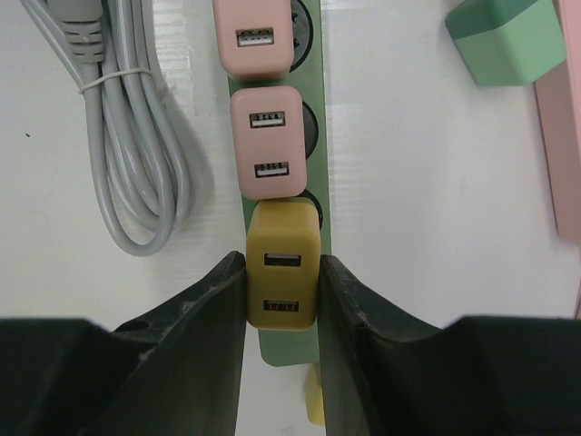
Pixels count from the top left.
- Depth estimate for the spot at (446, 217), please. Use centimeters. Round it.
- approximately 23 centimeters
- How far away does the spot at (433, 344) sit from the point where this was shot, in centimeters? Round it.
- approximately 4 centimeters
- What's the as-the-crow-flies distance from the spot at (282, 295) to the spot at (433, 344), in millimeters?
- approximately 87 millimeters
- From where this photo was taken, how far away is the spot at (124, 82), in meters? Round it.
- approximately 0.17 meters
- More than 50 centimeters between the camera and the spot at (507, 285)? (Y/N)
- N
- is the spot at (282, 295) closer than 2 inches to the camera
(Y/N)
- N
